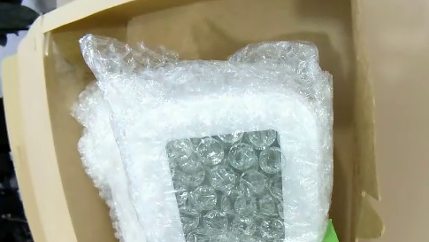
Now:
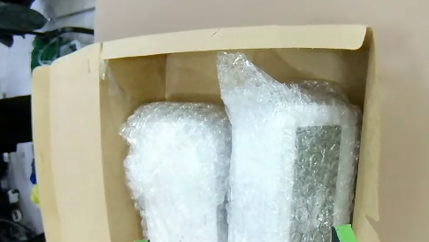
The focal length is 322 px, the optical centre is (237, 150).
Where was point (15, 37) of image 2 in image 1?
[8, 36]
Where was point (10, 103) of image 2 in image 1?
hidden
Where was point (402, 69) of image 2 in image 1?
[399, 6]
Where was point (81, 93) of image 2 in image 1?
[32, 75]
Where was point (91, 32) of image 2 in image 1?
hidden
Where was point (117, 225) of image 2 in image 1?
[82, 218]
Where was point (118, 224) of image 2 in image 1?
[83, 217]
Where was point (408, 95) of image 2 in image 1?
[409, 37]
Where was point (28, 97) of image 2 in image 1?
hidden
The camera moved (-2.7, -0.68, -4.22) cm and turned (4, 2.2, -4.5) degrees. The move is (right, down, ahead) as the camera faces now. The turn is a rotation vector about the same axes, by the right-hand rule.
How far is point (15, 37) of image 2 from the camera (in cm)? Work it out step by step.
Same point in image 1: (8, 36)
Lens distortion: too large to triangulate
Depth ≈ 158.2 cm
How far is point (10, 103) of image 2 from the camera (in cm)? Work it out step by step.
Same point in image 1: hidden, so can't triangulate
Depth ≈ 103.5 cm
